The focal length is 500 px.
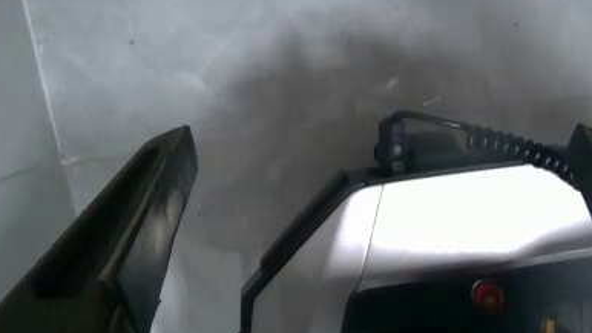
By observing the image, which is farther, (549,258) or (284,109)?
(284,109)

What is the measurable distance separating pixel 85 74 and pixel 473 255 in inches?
19.14

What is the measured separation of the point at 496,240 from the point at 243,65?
0.362 metres

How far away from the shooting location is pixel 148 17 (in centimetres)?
60.4

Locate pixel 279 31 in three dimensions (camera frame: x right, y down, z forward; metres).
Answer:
(-0.018, -0.163, 0.609)

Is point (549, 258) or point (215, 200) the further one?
point (215, 200)

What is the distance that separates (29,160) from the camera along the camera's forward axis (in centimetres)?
58.8

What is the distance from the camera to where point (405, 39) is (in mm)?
612

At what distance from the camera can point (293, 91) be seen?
2.060ft

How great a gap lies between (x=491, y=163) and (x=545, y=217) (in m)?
0.071

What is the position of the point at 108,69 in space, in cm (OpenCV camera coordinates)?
(-22.2, -11.5, 61.9)

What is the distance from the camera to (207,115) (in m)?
0.634

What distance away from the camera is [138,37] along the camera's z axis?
24.01 inches

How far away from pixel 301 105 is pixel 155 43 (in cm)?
18.7

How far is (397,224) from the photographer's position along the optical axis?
411 mm

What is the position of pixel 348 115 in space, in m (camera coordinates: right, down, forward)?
(0.068, -0.065, 0.636)

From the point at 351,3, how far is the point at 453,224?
1.042 feet

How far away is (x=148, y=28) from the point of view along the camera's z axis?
607 mm

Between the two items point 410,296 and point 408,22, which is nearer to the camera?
point 410,296

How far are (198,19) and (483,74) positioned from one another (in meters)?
0.360

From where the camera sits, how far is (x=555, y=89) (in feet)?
2.060
